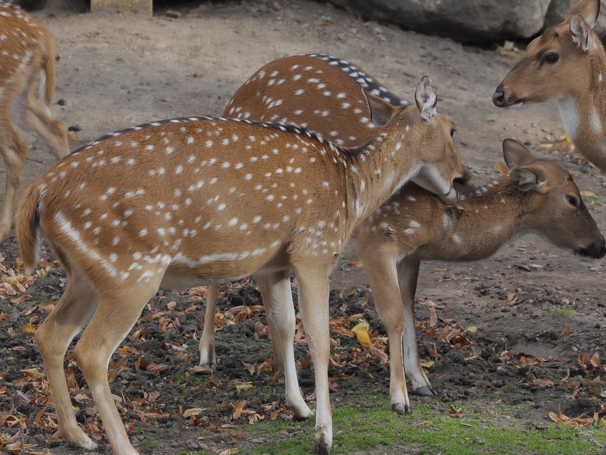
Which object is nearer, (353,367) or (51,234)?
(51,234)

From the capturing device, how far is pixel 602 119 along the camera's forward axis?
10909 millimetres

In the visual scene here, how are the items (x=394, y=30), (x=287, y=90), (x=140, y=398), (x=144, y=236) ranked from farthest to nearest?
(x=394, y=30) → (x=287, y=90) → (x=140, y=398) → (x=144, y=236)

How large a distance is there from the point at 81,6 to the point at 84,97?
4436 mm

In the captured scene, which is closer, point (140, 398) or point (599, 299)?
point (140, 398)

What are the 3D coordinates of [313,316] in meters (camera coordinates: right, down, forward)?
(0.06, 0.48, 8.80)

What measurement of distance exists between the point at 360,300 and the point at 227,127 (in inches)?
179

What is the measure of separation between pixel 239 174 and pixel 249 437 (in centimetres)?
145

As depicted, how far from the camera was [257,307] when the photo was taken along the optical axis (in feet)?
41.3

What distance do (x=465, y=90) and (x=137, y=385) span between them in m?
12.6

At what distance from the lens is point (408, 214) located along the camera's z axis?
33.0 feet

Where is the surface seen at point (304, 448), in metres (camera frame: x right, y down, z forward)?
(0.01, 1.14, 8.47)

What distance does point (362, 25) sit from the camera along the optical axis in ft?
78.0

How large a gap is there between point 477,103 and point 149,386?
1187 cm

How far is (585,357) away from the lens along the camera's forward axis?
35.1 feet

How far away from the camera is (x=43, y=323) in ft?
27.5

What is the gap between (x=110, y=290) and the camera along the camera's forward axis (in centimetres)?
767

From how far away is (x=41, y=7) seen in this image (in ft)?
74.1

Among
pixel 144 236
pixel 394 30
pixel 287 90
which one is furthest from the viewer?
pixel 394 30

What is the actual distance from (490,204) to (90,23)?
12.1 metres

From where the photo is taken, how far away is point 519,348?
1143 cm

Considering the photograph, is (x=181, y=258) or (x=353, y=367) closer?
(x=181, y=258)

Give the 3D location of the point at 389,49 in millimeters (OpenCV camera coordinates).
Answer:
(1213, -2489, 22935)
